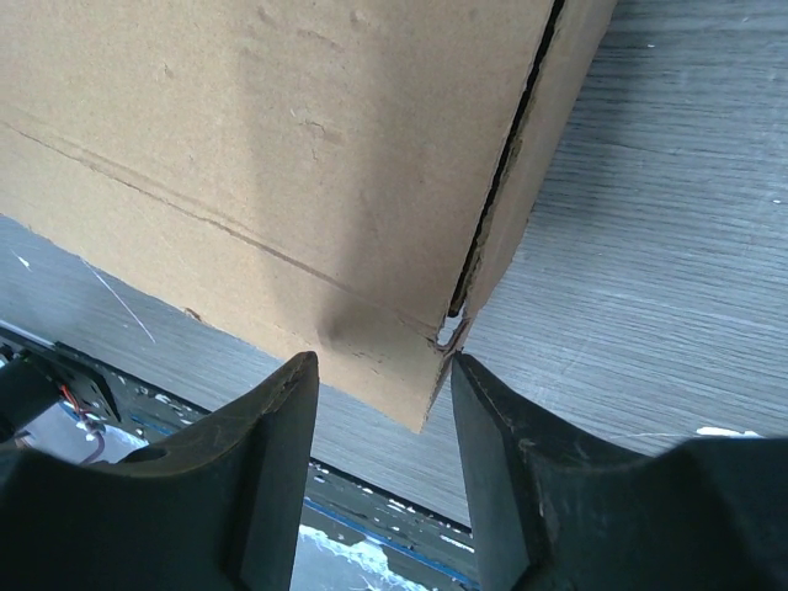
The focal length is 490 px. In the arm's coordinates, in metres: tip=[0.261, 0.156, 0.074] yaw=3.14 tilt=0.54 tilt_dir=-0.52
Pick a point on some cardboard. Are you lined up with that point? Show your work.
Cardboard: at (310, 172)
Going straight down, the gripper lands at: (380, 358)
Gap right in the picture ≈ -0.013 m
Gap up in the picture ≈ 0.060 m
Picture right, in the arm's axes = (cos(yaw), sin(yaw)) = (cos(3.14), sin(3.14)) = (-1.000, 0.002)
Picture up, in the arm's axes = (-sin(yaw), cos(yaw)) = (-0.002, -1.000)
Move = gap right × picture right + gap up × picture up = -0.013 × (-1.000, 0.002) + 0.060 × (-0.002, -1.000) = (0.013, -0.060) m
New position = tip + move = (0.261, 0.156) + (0.013, -0.060) = (0.274, 0.096) m
Distance to move = √(0.013² + (-0.060)²) = 0.061 m
Lined up (within 0.02 m)? 0.061 ≥ 0.02, so no
